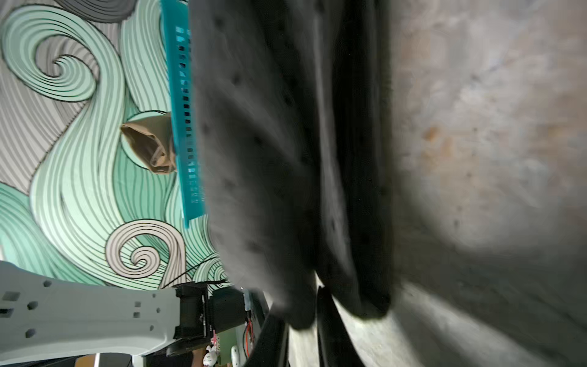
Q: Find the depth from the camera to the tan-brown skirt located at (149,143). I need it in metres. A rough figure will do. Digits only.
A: 0.34
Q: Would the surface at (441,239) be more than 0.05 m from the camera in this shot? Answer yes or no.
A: yes
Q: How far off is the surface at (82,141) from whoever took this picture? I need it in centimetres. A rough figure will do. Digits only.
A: 49
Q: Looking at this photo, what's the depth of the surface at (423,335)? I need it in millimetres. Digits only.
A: 76
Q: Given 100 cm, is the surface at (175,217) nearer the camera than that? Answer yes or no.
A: yes
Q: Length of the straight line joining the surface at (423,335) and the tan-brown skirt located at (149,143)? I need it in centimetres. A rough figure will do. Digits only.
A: 40
